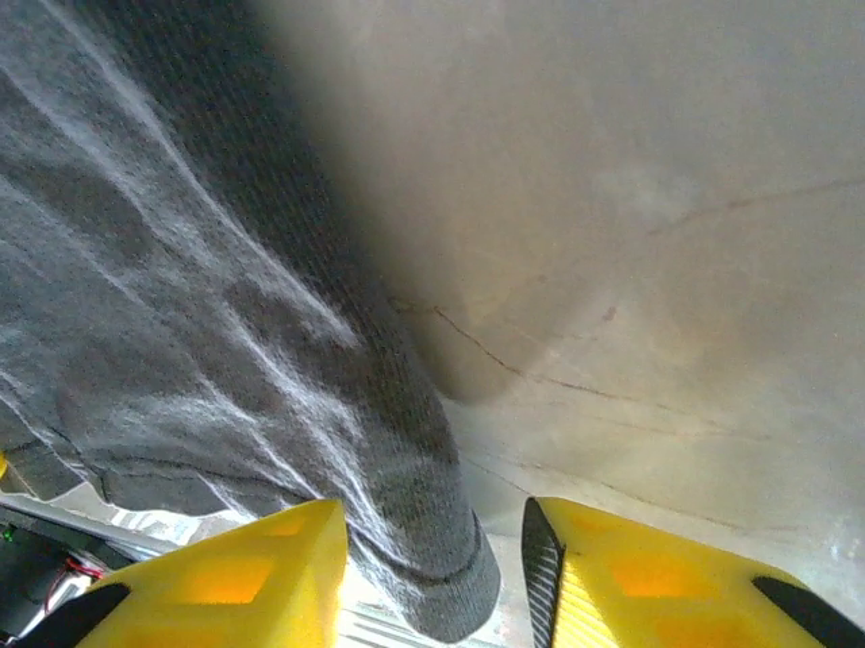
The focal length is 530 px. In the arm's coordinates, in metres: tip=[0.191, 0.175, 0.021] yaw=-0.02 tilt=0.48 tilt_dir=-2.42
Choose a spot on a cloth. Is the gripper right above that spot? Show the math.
Cloth: at (206, 351)
Going straight down, the gripper lands at: (438, 516)
Offset right in the image ≈ -0.046 m
Offset up in the image ≈ 0.020 m
Image right, in the arm's axes = (cos(yaw), sin(yaw)) = (cos(-0.02), sin(-0.02)) = (1.000, -0.020)
Image up, in the arm's axes = (-sin(yaw), cos(yaw)) = (0.020, 1.000)
Move = offset right × image right + offset up × image up = -0.046 × (1.000, -0.020) + 0.020 × (0.020, 1.000) = (-0.046, 0.021) m
Target = tip + move = (0.191, 0.175) + (-0.046, 0.021) = (0.145, 0.196) m
Length of the move = √((-0.046)² + 0.021²) = 0.051 m
Lined up (within 0.02 m)? 0.051 ≥ 0.02, so no
